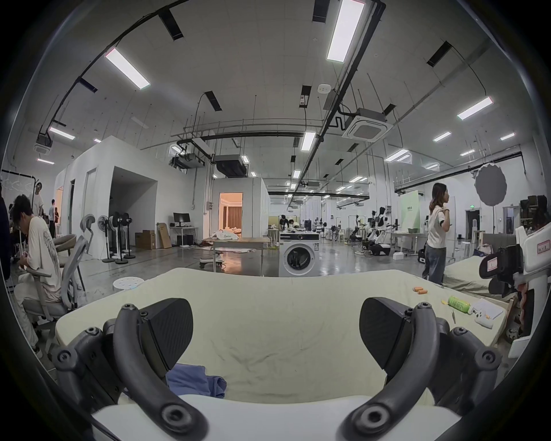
measured depth of the spot at (207, 252):
5.07m
est. distance the spot at (276, 189) to the spot at (170, 126):
6.92m
the spot at (276, 189) depth:
9.88m
